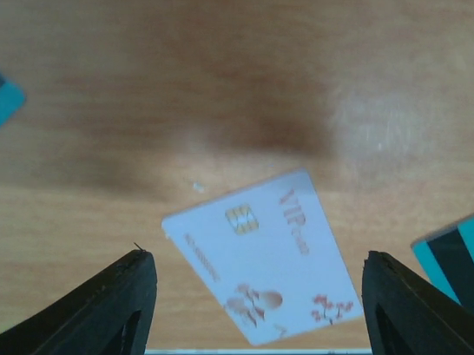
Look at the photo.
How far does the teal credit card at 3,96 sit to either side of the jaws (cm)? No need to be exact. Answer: Left by 7 centimetres.
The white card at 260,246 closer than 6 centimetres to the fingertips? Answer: Yes.
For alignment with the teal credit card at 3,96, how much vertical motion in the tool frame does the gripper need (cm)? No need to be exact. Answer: Up by 4 centimetres.
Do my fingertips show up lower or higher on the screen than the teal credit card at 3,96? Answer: Lower.
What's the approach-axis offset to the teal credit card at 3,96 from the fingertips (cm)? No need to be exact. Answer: 2 centimetres.
